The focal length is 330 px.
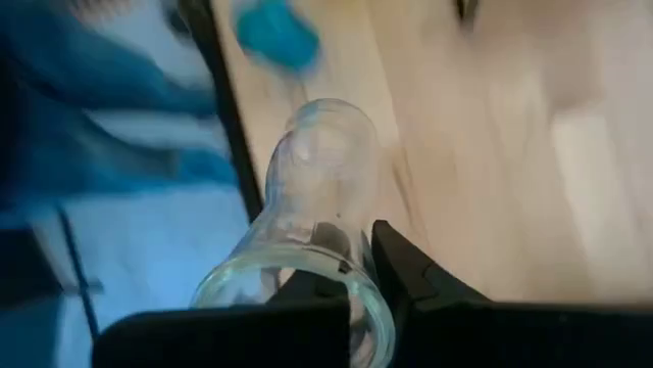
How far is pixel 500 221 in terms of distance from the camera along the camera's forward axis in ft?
1.124

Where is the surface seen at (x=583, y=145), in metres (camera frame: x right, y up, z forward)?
(0.245, 0.035, 0.311)

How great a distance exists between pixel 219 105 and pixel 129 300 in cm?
144.7

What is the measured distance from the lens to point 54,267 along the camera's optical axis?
1.569 metres

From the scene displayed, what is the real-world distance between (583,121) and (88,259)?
1886mm

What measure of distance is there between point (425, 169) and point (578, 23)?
19.1 centimetres

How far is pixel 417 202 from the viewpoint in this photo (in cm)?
36.7

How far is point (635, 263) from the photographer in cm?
30.6

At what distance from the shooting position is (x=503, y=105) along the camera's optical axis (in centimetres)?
33.0

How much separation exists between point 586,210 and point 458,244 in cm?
12.2

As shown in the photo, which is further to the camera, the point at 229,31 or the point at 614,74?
the point at 229,31

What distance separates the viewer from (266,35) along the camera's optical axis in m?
0.308

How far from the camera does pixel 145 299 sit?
1471 millimetres

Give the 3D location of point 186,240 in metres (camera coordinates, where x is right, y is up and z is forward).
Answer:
(-0.566, -0.236, 1.341)

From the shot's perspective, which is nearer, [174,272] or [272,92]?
[272,92]

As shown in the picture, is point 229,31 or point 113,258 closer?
point 229,31

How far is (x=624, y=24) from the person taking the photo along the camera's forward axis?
29.2 cm
